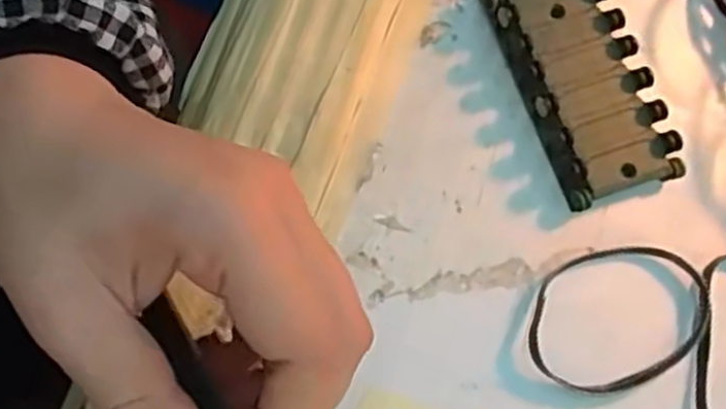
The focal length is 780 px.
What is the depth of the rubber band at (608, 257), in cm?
27.8
